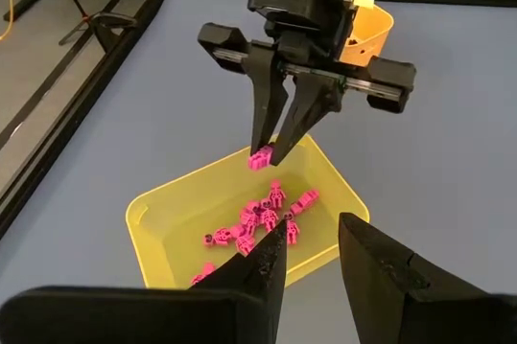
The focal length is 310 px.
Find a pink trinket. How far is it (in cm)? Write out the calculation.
Position in the image: (260, 159)
Edges: (250, 168), (273, 149)
Apparent size = sqrt((273 - 250)^2 + (168 - 149)^2) = 30 px
Physical size ≈ 2.5 cm
Distance from the camera = focal length * physical size / apparent size = 310 * 2.5 / 30 = 25.8 cm
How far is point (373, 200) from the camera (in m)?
0.338
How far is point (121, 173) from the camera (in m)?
0.375
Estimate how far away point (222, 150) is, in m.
0.386
